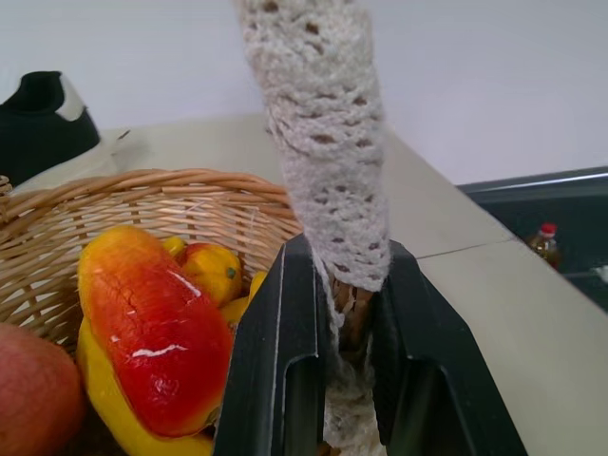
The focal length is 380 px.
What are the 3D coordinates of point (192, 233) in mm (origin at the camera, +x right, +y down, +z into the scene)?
(-64, 4, 226)

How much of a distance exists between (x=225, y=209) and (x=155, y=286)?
0.080m

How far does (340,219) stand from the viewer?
2.37 inches

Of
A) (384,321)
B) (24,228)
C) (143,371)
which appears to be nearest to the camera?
(384,321)

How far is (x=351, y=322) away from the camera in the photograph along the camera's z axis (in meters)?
0.067

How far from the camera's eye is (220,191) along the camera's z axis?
0.218 m

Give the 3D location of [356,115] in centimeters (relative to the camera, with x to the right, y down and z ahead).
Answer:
(0.9, -1.7, 5.7)

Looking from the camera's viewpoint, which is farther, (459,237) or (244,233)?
(459,237)

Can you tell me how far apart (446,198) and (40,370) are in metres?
0.362

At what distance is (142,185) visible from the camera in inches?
8.69

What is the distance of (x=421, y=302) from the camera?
2.47 inches

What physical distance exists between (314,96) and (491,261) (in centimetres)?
28.9

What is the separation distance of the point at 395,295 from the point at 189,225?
181 mm

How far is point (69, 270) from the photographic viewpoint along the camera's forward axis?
0.204 metres

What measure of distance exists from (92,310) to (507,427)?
147 millimetres

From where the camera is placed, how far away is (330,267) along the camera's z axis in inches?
2.51

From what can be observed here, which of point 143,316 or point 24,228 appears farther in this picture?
point 24,228

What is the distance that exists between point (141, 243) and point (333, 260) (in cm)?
13.4

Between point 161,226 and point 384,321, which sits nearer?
point 384,321

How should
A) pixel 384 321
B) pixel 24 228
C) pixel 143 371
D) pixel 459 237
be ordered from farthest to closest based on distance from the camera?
1. pixel 459 237
2. pixel 24 228
3. pixel 143 371
4. pixel 384 321

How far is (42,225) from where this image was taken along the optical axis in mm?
193

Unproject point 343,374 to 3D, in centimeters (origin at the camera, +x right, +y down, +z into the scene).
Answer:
(0.8, 2.8, 7.2)

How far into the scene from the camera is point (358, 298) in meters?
0.065
